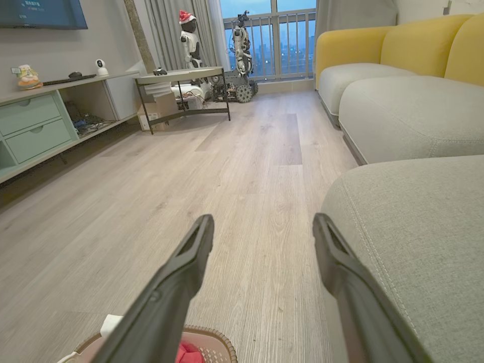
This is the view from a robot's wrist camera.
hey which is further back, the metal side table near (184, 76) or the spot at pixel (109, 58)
The spot at pixel (109, 58).
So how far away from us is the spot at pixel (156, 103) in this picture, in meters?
About 2.250 m.
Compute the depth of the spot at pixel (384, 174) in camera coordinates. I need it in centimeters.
About 45.7 cm.
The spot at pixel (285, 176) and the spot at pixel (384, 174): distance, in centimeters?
About 81.4 cm.
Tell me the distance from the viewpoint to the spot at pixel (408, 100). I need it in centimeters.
About 89.8 cm.
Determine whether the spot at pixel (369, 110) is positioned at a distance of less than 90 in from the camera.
Yes.
